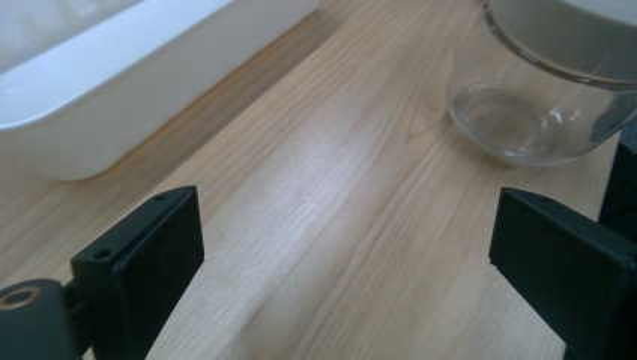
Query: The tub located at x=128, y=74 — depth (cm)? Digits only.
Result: 13.8
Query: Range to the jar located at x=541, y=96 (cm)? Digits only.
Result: 13.5
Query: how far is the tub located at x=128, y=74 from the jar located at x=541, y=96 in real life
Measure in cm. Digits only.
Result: 17.4
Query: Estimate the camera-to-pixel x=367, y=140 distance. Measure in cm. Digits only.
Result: 18.6
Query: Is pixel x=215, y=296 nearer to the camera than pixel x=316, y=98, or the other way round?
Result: pixel x=215, y=296
